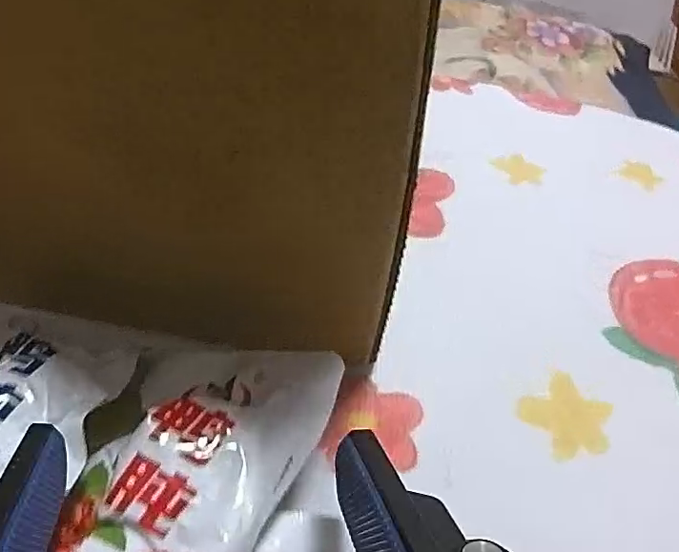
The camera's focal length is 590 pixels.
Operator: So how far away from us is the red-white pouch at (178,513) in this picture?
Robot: around 12.3 cm
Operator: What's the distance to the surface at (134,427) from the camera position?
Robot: around 13.9 cm
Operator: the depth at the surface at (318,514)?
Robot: around 14.1 cm
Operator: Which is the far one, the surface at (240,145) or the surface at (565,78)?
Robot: the surface at (565,78)
